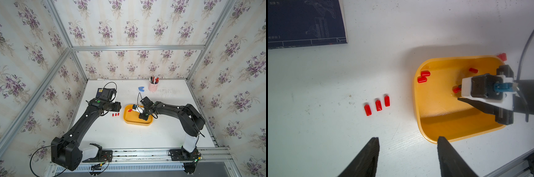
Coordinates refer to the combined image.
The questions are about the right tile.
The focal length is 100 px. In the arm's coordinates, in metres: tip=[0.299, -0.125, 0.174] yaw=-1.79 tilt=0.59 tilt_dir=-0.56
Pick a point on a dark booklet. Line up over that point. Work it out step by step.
Dark booklet: pixel (303, 19)
Where the gripper would land: (394, 111)
Error right in the picture: about -0.191 m
Error up in the picture: about 0.184 m
Picture right, in the arm's axes = (cos(yaw), sin(yaw)) = (cos(-1.79), sin(-1.79)) = (-0.217, -0.976)
Picture up, in the arm's axes = (-sin(yaw), cos(yaw)) = (0.976, -0.217)
Move = error right * picture right + error up * picture up = -0.191 * (-0.217, -0.976) + 0.184 * (0.976, -0.217) = (0.221, 0.146) m
New position = tip + move = (0.299, -0.125) + (0.221, 0.146) = (0.520, 0.021) m
Length of the move = sqrt(0.221^2 + 0.146^2) = 0.265 m
Lined up to begin with (within 0.02 m)? 0.265 >= 0.02, so no
